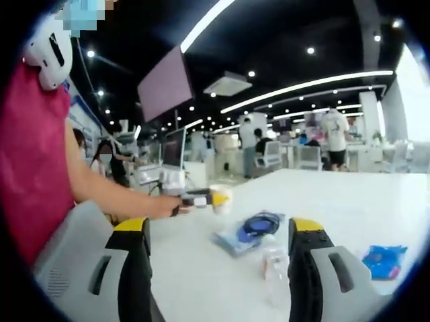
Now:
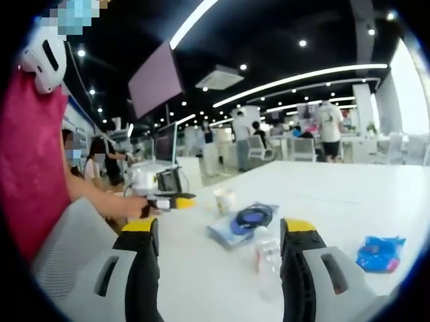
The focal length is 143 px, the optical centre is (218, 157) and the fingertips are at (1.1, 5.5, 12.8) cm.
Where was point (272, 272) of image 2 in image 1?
[279, 279]
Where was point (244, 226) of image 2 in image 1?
[251, 234]
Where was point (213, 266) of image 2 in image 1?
[219, 273]
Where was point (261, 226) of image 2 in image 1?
[268, 234]
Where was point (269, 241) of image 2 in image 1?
[276, 250]
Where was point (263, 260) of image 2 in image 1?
[270, 268]
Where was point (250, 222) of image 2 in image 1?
[257, 230]
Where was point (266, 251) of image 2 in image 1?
[273, 259]
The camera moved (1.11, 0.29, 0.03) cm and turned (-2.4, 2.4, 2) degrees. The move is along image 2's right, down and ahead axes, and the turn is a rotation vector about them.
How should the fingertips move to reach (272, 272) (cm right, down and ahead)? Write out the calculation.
In image 1: (279, 279)
Lens distortion: too large to triangulate
Estimated depth: about 15.3 cm
Right of the camera: about 8.2 cm
Down from the camera: about 17.4 cm
From the fingertips = (right, down, depth) - fingertips = (8.2, 17.4, 15.3) - (1.1, 5.5, 12.8) = (7.1, 11.9, 2.5) cm
Between the fingers? no
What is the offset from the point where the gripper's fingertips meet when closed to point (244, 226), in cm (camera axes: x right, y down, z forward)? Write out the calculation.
In image 1: (251, 234)
Lens distortion: too large to triangulate
Estimated depth: about 33.6 cm
Right of the camera: about 6.7 cm
Down from the camera: about 17.8 cm
From the fingertips = (right, down, depth) - fingertips = (6.7, 17.8, 33.6) - (1.1, 5.5, 12.8) = (5.6, 12.3, 20.8) cm
Between the fingers? no
